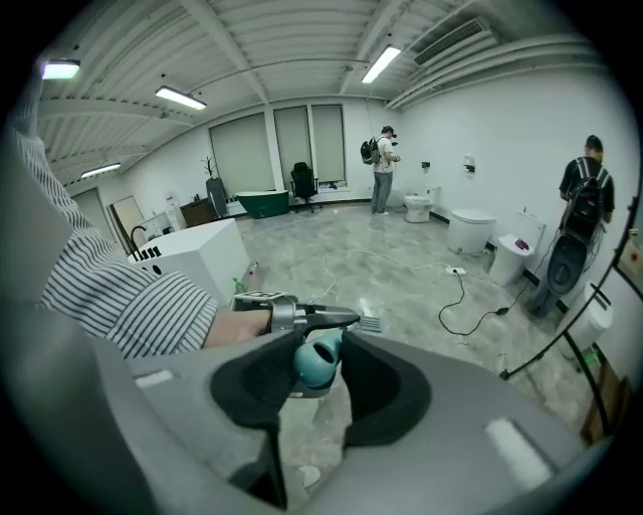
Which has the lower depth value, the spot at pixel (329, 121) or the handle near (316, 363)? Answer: handle near (316, 363)
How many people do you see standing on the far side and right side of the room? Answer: There are two people standing there.
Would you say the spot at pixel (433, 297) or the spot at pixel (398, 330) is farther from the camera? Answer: spot at pixel (433, 297)
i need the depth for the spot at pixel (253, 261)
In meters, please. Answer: 1.8
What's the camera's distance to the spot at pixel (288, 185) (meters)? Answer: 3.8
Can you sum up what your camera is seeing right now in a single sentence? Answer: A gripper with black fingers holds a teal object in a large white-walled bathroom showroom with several toilets and bathtubs, where two people are standing in the background.
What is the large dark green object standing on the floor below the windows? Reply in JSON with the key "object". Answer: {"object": "bathtub"}
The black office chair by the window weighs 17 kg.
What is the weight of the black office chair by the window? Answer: 17 kg
